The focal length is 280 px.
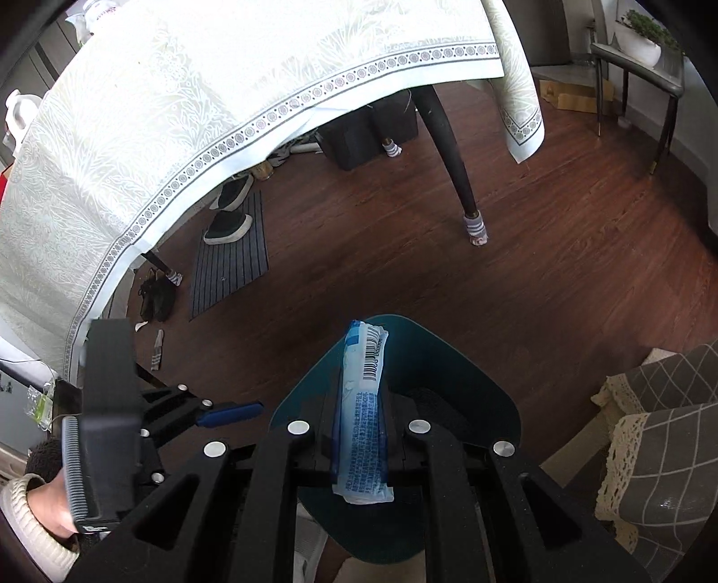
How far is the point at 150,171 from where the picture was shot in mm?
224

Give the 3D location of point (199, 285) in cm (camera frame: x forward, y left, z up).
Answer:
(96.6, 63.2, 6.6)

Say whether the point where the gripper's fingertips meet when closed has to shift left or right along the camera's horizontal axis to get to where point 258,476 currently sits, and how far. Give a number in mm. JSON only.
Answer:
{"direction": "left", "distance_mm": 27}

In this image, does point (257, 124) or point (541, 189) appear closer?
point (257, 124)

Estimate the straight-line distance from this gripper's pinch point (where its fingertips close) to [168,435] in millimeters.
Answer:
148

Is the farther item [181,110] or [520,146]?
[520,146]

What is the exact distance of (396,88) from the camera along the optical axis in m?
0.250

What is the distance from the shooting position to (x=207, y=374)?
0.737 metres

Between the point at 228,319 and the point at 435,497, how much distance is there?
2.878ft

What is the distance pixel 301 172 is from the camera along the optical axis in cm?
110.6

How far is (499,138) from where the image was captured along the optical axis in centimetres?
80.9

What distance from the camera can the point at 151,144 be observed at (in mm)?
202

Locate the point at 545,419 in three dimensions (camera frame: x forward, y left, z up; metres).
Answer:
(0.399, -0.353, -0.221)

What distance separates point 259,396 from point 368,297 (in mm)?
374

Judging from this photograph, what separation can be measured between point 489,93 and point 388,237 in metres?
0.480

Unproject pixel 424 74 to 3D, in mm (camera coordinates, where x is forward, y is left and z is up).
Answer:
(234, -77, 267)

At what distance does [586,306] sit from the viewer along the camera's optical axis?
0.457 meters

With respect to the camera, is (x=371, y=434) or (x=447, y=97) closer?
(x=371, y=434)

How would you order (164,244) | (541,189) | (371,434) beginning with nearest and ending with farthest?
(371,434) → (541,189) → (164,244)

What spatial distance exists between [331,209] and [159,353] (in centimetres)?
87.0

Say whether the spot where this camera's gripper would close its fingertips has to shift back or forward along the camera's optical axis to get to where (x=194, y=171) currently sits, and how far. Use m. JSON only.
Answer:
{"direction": "forward", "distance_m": 0.124}

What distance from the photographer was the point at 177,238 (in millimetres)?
1307

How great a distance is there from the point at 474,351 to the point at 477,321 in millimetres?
67

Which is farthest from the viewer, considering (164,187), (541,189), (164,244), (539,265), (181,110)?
(164,244)

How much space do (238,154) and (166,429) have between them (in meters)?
0.270

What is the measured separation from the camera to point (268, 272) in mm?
847

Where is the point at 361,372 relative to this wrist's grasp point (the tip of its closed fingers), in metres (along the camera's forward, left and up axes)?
(-0.018, 0.000, 0.008)
